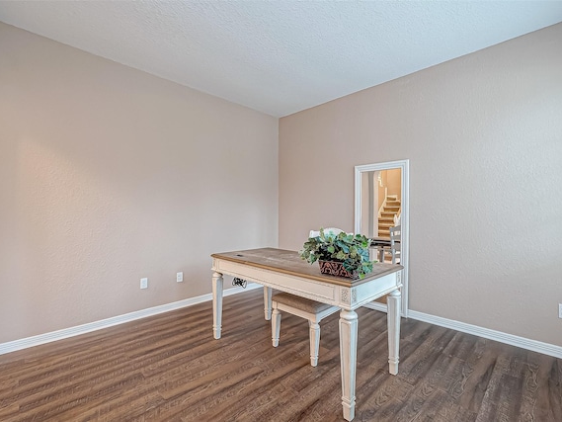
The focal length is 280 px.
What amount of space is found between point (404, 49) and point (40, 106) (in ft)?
11.1

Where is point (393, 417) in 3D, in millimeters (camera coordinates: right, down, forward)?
(668, 1219, 1633)

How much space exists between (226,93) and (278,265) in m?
2.66

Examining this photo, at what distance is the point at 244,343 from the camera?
259 centimetres

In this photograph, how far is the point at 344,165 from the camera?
3.82 m

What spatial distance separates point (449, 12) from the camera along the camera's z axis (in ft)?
7.00

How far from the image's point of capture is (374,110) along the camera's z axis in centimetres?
346

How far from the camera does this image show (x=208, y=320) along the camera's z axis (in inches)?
123

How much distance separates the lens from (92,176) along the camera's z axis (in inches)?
115

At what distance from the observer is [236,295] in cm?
400

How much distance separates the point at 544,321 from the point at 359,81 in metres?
3.02

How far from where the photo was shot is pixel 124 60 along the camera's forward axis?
3.04m

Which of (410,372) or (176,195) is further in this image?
(176,195)

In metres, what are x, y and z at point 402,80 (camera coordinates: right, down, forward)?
(1.41, -1.51, 3.19)

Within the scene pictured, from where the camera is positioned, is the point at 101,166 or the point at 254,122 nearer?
the point at 101,166

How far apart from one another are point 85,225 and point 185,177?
116cm

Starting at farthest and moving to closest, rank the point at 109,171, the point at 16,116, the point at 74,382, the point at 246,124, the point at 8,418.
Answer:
the point at 246,124, the point at 109,171, the point at 16,116, the point at 74,382, the point at 8,418

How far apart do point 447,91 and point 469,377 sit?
2.63m

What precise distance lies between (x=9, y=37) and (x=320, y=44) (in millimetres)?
2648

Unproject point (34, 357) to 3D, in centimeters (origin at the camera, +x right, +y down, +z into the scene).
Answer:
(-202, 120, 242)

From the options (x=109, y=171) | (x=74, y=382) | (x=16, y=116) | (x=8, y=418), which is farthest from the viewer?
(x=109, y=171)

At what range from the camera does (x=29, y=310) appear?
8.54ft
